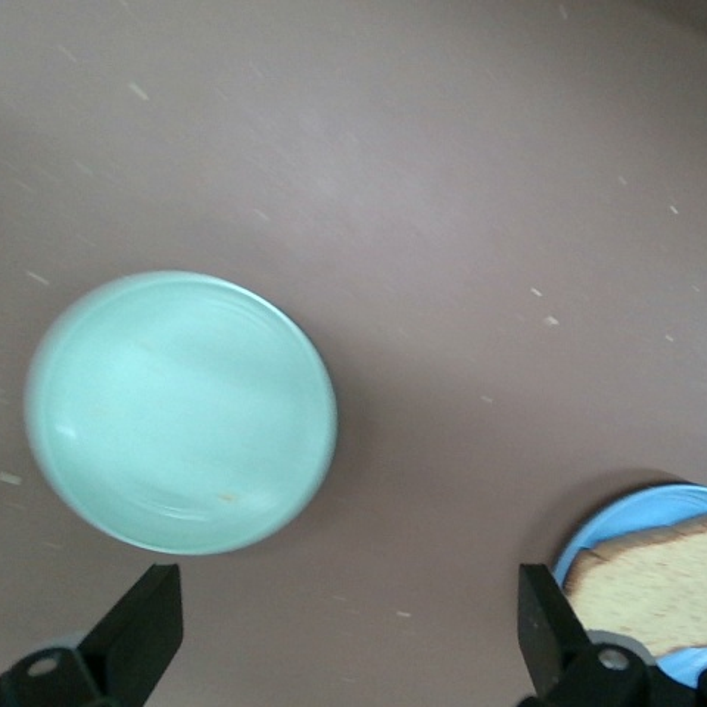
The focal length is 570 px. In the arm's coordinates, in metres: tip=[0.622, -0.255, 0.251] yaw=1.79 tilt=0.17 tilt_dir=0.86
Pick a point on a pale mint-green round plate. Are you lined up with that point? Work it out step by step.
Pale mint-green round plate: at (181, 411)
Where the gripper would land: (337, 366)
Gap right in the picture ~ -0.113 m
Gap up in the picture ~ -0.027 m
Picture right, in the arm's axes = (cos(yaw), sin(yaw)) = (cos(1.79), sin(1.79)) = (-0.217, 0.976)
Picture up, in the arm's axes = (-sin(yaw), cos(yaw)) = (-0.976, -0.217)
Move = gap right * picture right + gap up * picture up = -0.113 * (-0.217, 0.976) + (-0.027) * (-0.976, -0.217) = (0.051, -0.104) m
Target = tip + move = (0.622, -0.255) + (0.051, -0.104) = (0.673, -0.359) m
Length of the move = sqrt(0.051**2 + (-0.104)**2) = 0.116 m
Lined up (within 0.02 m)? 0.116 >= 0.02, so no
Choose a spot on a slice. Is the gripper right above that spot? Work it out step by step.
Slice: at (653, 585)
Where the gripper would land: (337, 366)
Gap right in the picture ~ 0.246 m
Gap up in the picture ~ -0.185 m
Picture right, in the arm's axes = (cos(yaw), sin(yaw)) = (cos(1.79), sin(1.79)) = (-0.217, 0.976)
Picture up, in the arm's axes = (-sin(yaw), cos(yaw)) = (-0.976, -0.217)
Move = gap right * picture right + gap up * picture up = 0.246 * (-0.217, 0.976) + (-0.185) * (-0.976, -0.217) = (0.127, 0.280) m
Target = tip + move = (0.622, -0.255) + (0.127, 0.280) = (0.749, 0.025) m
Length of the move = sqrt(0.127**2 + 0.280**2) = 0.307 m
Lined up (within 0.02 m)? 0.307 >= 0.02, so no
